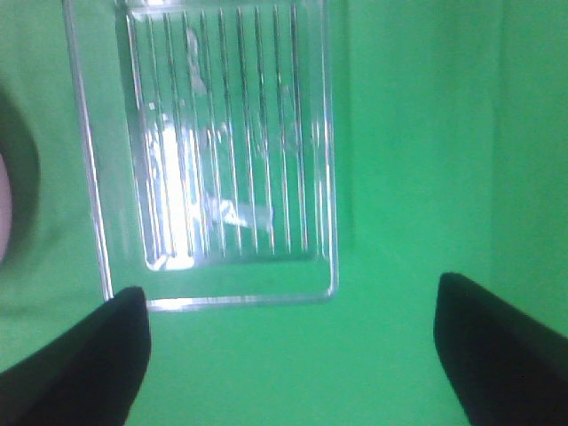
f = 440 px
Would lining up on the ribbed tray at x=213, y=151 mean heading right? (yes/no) no
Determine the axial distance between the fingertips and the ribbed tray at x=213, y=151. Around 7.2 in to go.
